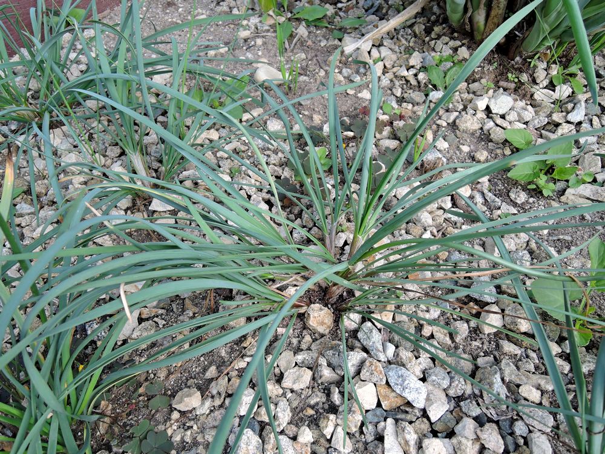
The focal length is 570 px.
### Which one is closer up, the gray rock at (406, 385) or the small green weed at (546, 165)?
The gray rock.

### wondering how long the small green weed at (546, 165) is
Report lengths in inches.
Approximately 3.7 in.

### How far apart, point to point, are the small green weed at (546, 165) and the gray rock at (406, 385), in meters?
Approximately 0.280 m.

